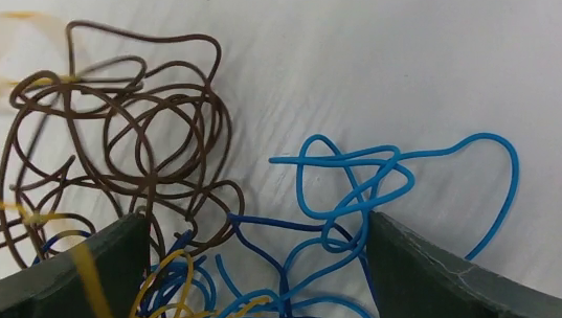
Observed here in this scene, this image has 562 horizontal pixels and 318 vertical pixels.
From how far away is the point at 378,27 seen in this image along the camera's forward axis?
158mm

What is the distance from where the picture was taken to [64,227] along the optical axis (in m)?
0.19

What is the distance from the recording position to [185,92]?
6.87 inches

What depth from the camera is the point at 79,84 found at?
18.8 cm

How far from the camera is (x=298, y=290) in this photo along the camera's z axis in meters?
0.16

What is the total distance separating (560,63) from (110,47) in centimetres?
16.3

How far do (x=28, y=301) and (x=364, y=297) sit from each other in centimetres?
10.9

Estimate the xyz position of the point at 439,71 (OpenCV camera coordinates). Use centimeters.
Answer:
(5.2, -2.9, 15.2)

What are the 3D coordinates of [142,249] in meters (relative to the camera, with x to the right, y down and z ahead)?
(-0.043, 0.028, 0.139)

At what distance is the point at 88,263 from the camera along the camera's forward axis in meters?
0.10

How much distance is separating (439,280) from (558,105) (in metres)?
0.09

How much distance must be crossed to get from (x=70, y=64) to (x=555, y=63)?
0.18 meters

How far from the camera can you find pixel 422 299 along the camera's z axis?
9.9 cm

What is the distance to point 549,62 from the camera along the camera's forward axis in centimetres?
14.4

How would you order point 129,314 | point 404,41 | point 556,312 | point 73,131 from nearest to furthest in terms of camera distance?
point 556,312
point 129,314
point 404,41
point 73,131

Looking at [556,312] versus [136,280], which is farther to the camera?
[136,280]

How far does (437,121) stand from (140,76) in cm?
11.4

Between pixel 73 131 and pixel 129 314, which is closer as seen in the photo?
pixel 129 314

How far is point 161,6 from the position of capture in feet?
0.59

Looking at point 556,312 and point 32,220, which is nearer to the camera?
point 556,312

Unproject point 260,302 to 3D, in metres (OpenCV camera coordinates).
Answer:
(-0.008, 0.051, 0.159)

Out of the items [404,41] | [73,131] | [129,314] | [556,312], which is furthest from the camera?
[73,131]

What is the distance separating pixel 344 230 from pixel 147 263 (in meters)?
0.07
